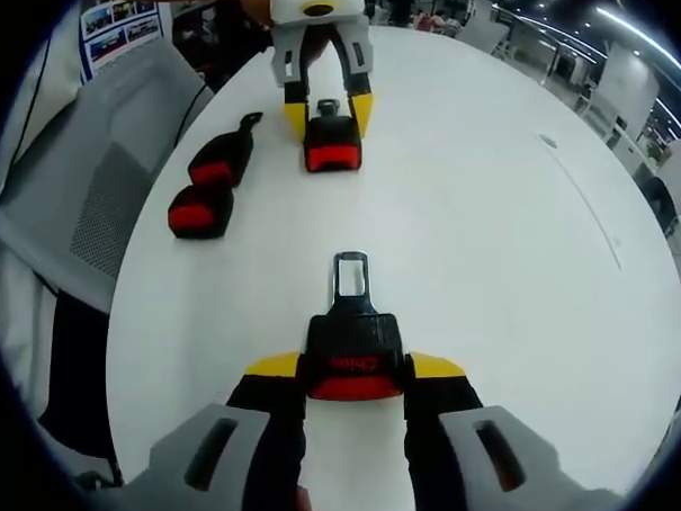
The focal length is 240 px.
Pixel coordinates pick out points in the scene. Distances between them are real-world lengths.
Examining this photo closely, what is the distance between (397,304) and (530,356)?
0.388 ft

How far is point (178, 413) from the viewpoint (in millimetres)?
107

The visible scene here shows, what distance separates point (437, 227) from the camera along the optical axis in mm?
187

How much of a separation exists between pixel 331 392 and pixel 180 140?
0.39m

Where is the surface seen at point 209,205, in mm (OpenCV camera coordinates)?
(-100, -38, 161)

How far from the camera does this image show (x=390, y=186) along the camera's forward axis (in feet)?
0.69

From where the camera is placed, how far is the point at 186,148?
264 millimetres

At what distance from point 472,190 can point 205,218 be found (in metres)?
0.25

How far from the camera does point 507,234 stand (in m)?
0.19

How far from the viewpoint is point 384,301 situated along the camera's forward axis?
0.15m

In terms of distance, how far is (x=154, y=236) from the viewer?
0.18 m

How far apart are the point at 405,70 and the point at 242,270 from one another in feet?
1.68

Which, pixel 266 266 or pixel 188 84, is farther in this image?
pixel 188 84

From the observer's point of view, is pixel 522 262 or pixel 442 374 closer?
pixel 442 374

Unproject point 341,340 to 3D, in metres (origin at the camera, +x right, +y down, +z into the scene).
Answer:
(0.000, 0.045, 0.121)

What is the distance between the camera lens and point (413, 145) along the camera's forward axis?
0.826 feet

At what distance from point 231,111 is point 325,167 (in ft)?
0.80

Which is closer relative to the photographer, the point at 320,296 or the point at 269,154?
the point at 320,296

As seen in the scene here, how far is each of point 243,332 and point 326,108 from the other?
0.26 meters

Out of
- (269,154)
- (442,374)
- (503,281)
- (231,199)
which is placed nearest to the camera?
(442,374)

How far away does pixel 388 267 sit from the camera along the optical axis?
168 mm

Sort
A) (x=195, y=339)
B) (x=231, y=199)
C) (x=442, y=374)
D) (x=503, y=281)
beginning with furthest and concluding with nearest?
(x=231, y=199), (x=503, y=281), (x=195, y=339), (x=442, y=374)

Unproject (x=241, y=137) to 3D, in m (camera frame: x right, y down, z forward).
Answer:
(-0.103, -0.122, 0.211)
